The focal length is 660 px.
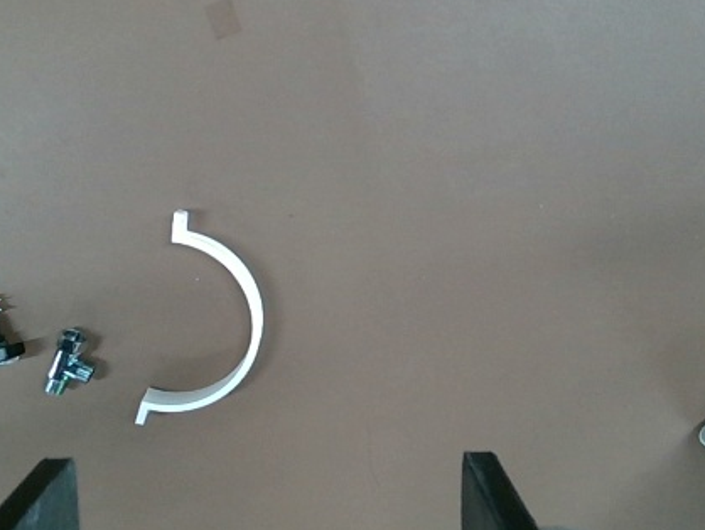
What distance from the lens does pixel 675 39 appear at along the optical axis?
548 mm

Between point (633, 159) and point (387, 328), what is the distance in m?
0.257

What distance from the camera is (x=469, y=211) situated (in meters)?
0.570

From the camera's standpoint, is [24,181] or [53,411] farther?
[53,411]

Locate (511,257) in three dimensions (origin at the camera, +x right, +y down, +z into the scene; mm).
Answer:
(138, -7, 580)

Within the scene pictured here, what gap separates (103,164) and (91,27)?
114 millimetres

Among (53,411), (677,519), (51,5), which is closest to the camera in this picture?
(51,5)

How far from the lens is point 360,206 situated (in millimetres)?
564

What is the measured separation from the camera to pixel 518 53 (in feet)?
1.783

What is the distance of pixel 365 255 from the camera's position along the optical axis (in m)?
0.573

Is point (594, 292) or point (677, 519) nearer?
point (594, 292)

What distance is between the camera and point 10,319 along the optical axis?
569mm

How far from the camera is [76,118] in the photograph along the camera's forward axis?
1.757ft

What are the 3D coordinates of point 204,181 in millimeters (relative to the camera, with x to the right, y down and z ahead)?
(-127, -72, 552)

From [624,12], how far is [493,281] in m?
0.249

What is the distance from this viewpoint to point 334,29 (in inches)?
20.93

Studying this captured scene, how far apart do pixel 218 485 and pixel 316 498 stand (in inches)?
3.61

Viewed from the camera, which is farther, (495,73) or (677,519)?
(677,519)

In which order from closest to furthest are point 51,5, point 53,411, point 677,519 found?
point 51,5 → point 53,411 → point 677,519

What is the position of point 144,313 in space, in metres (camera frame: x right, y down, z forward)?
(-0.185, 0.042, 0.574)

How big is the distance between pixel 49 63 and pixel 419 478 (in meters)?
0.492

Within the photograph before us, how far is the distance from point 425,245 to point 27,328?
1.186 feet

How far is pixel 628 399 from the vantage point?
614 mm
